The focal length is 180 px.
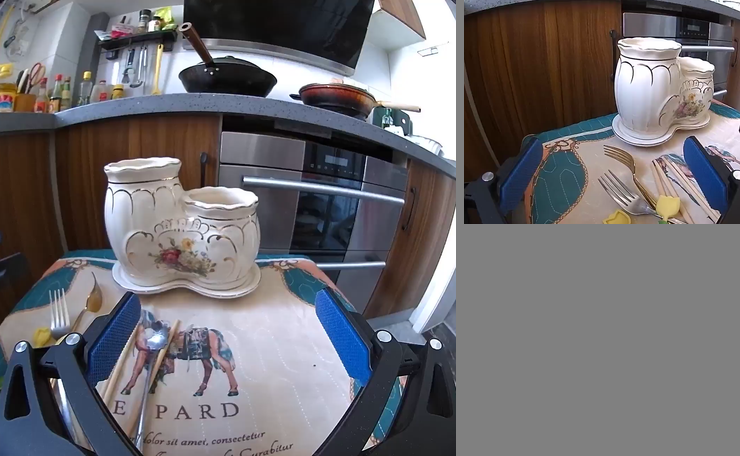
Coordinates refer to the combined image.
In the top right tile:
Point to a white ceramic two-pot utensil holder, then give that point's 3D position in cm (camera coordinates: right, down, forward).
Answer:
(652, 92), at (6.0, -2.3, 19.9)

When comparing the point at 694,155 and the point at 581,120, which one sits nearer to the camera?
the point at 694,155

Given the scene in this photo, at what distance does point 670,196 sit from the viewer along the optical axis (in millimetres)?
157

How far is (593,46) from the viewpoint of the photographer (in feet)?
1.511

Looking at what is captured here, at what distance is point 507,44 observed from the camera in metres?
0.385

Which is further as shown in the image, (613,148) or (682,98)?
(613,148)

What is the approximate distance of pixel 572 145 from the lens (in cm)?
26.3

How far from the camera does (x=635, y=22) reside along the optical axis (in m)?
0.459

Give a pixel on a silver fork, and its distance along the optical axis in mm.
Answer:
[625, 194], 183 mm

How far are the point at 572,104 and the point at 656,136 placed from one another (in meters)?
0.331

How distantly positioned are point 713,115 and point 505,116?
0.547 m

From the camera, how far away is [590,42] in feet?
1.480

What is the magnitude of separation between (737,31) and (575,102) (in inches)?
32.82

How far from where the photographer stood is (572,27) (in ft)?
1.369

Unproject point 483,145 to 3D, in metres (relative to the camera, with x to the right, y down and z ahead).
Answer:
(-0.376, 0.116, 0.456)

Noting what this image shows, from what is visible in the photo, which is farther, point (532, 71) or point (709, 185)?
point (532, 71)

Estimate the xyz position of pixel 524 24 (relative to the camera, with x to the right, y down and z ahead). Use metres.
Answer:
(-0.202, -0.216, 0.375)

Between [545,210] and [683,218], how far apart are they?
0.148m

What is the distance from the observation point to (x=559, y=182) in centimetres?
20.1

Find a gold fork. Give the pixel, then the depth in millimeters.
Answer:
(628, 160), 226 millimeters
